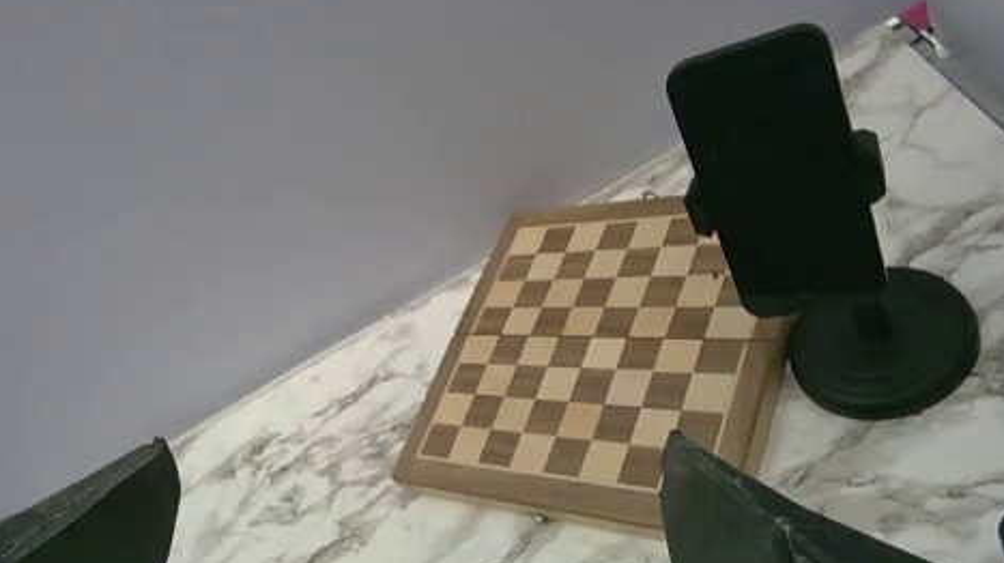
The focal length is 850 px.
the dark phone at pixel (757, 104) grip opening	7.0 cm
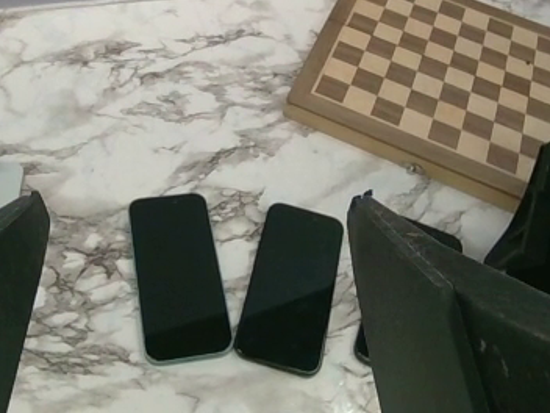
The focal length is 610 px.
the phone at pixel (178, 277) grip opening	7.0 cm
